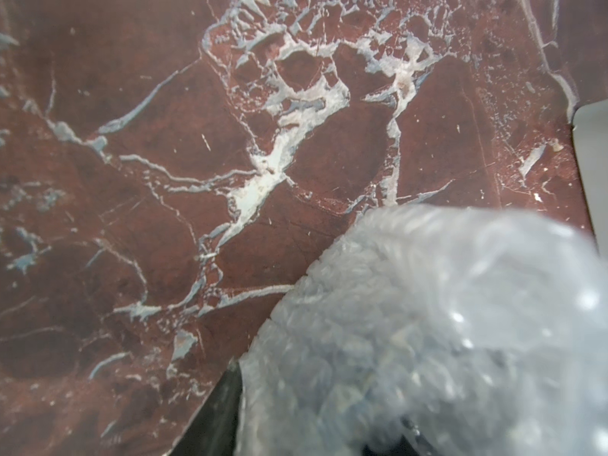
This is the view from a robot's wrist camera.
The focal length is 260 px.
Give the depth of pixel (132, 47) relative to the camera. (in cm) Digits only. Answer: 11.8
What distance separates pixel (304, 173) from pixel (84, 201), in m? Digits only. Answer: 0.107
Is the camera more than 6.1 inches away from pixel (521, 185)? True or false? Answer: True.
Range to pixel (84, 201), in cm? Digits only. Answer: 11.1
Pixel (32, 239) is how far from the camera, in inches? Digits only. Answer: 4.1
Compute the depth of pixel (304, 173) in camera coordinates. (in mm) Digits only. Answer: 144
